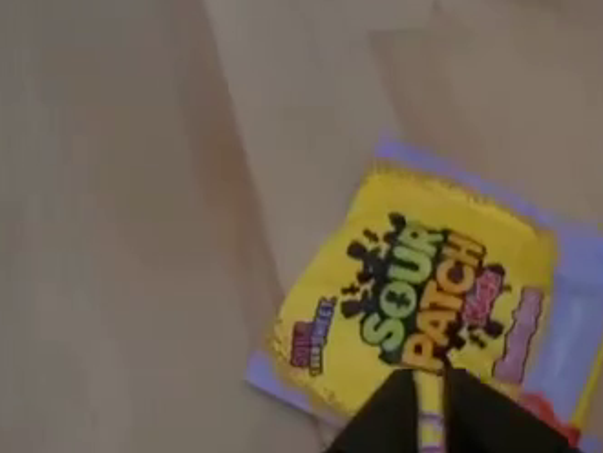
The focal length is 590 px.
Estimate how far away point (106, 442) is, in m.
0.139
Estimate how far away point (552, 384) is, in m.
0.145
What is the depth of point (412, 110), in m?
0.178
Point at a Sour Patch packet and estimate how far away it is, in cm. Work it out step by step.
Location: (455, 280)
Edge pixels: (315, 257), (593, 387)
Apparent size = sqrt((593 - 315)**2 + (387 - 257)**2) = 307 px
Actual size ~ 7.7 cm
Distance from the camera = focal length * actual size / apparent size = 590 * 7.7 / 307 = 14.8 cm
